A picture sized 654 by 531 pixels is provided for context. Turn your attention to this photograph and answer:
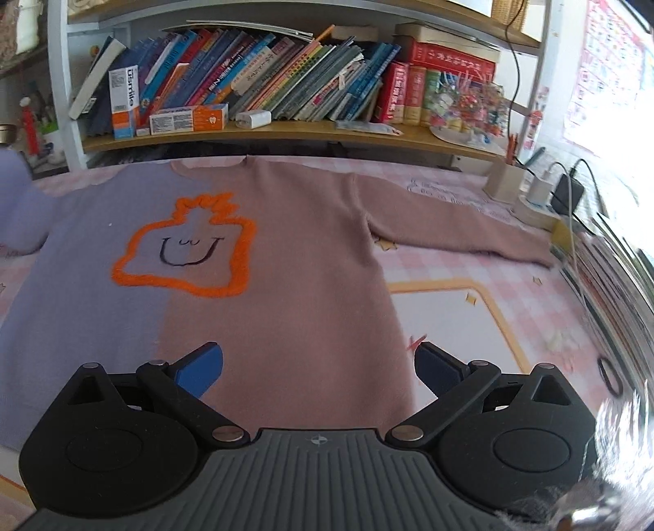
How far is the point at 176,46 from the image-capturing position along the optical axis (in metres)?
0.411

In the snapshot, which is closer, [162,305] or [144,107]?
[162,305]

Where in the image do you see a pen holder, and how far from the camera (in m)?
(503, 180), 0.437 m

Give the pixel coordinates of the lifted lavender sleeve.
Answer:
(16, 196)

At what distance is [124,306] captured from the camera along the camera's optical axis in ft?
0.705

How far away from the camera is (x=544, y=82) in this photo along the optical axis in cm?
38.9

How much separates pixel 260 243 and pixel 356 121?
0.385 metres

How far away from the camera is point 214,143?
0.670m

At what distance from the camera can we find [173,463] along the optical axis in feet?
0.143

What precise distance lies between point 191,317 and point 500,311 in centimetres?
28.9

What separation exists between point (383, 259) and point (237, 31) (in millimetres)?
485

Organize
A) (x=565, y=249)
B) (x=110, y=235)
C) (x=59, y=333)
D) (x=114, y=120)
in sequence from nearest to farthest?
(x=59, y=333)
(x=110, y=235)
(x=565, y=249)
(x=114, y=120)

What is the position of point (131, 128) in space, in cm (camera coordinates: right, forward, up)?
(-35.5, 46.1, 27.7)

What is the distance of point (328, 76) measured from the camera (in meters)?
0.490

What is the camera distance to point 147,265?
26.6 cm

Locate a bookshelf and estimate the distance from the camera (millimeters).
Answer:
[286,131], 500 millimeters

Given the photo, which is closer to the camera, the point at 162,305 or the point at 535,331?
the point at 162,305

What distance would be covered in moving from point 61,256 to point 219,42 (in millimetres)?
452

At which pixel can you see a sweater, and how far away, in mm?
[286, 266], 280 mm

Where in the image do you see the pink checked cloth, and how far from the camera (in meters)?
(552, 294), 0.293 meters

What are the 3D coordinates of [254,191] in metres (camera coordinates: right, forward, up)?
(-0.079, 0.382, 0.105)

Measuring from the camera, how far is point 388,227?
0.345 metres
